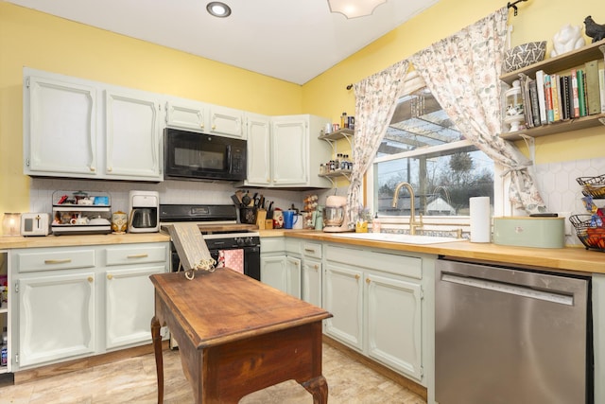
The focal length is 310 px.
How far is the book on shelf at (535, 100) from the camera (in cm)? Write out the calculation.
Endpoints: (531, 80), (537, 126)
Physical size ≈ 26.7 cm
Size in the image = √((537 - 531)² + (126 - 80)²) = 46 px
Distance from the camera = focal length × physical size / size in the image = 310 × 26.7 / 46 = 179.9 cm
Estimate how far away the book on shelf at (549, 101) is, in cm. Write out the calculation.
Endpoints: (547, 75), (550, 122)
Physical size ≈ 26.5 cm
Size in the image = √((550 - 547)² + (122 - 75)²) = 47 px
Distance from the camera = focal length × physical size / size in the image = 310 × 26.5 / 47 = 174.8 cm
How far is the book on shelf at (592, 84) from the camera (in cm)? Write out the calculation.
Endpoints: (591, 61), (594, 114)
Physical size ≈ 27.1 cm
Size in the image = √((594 - 591)² + (114 - 61)²) = 53 px
Distance from the camera = focal length × physical size / size in the image = 310 × 27.1 / 53 = 158.5 cm
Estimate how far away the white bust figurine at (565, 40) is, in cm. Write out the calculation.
Endpoints: (552, 40), (585, 40)
Physical size ≈ 18.5 cm
Size in the image = 585 - 552 = 33 px
Distance from the camera = focal length × physical size / size in the image = 310 × 18.5 / 33 = 173.8 cm
